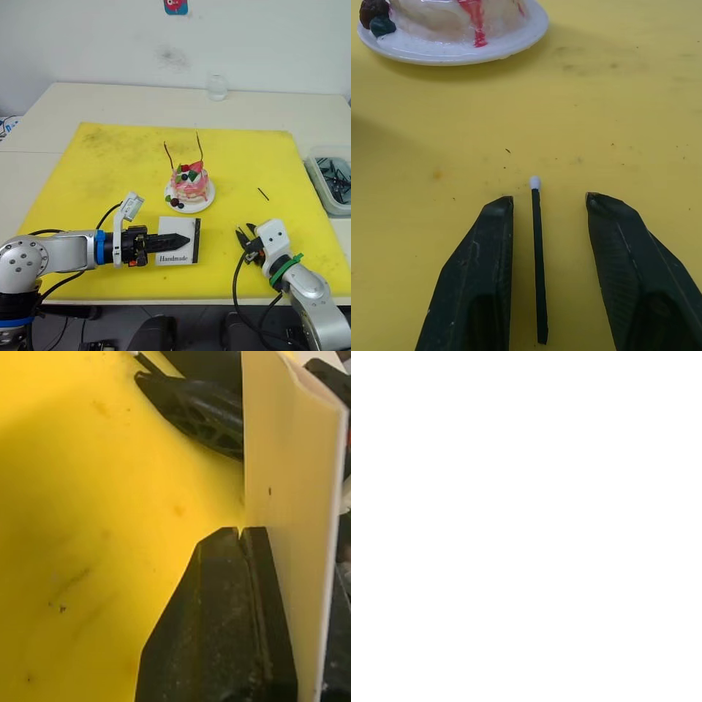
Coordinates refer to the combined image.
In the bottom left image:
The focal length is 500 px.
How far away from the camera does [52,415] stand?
0.163 metres

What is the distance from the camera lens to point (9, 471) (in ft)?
0.461

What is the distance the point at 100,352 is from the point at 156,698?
16.4 centimetres

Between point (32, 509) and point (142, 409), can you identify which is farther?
point (142, 409)

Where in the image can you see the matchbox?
[295, 519]

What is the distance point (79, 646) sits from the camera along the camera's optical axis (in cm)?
13.8

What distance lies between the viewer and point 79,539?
0.152 metres

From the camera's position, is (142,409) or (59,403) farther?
(142,409)

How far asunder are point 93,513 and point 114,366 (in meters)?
0.071

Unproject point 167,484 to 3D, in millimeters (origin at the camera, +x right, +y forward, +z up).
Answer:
(-3, 199, 17)

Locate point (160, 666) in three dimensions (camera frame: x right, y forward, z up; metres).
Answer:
(-0.002, 0.064, -0.018)

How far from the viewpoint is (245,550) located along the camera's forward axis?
0.079 m

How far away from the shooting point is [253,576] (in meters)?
0.071

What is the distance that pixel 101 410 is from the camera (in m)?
0.184

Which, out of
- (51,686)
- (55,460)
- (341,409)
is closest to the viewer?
(341,409)

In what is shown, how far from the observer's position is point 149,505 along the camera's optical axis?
186 mm

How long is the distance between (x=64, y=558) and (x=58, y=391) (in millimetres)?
60

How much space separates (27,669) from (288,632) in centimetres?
8.1
